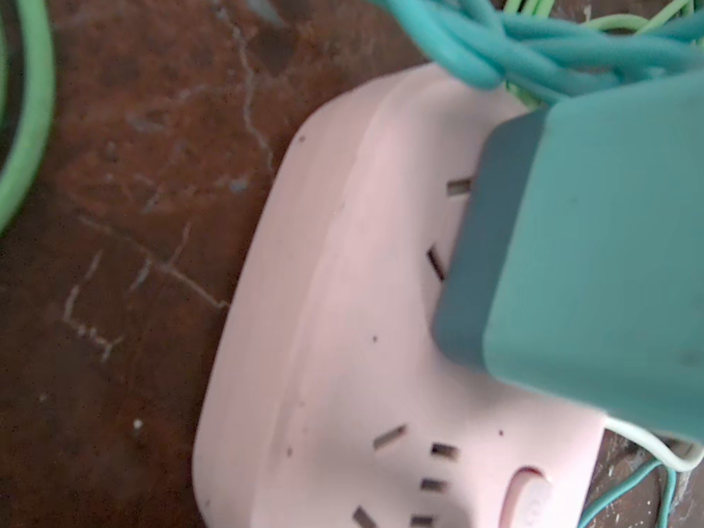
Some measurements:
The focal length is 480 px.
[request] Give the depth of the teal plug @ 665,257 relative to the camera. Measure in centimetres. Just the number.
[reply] 5.3
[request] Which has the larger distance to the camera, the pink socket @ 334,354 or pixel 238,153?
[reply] pixel 238,153
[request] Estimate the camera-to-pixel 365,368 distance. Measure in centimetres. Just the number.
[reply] 7.4
